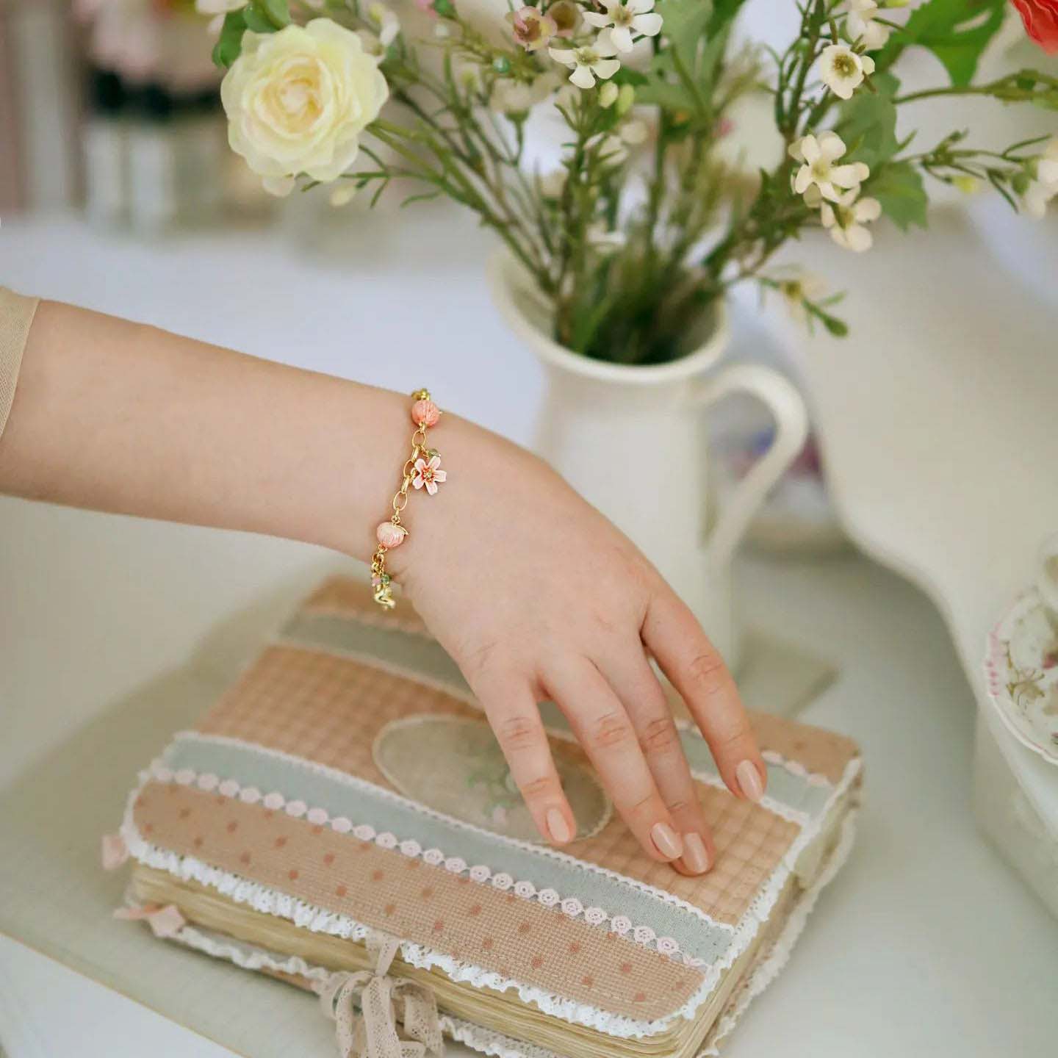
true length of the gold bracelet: 6.2 centimetres
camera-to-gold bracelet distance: 55.7 centimetres
